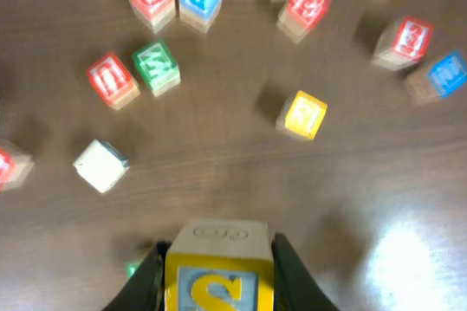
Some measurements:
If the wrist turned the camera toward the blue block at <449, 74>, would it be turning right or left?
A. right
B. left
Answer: A. right
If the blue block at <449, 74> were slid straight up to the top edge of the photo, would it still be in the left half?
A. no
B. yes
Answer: A. no
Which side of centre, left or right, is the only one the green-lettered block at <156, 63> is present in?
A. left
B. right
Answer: A. left
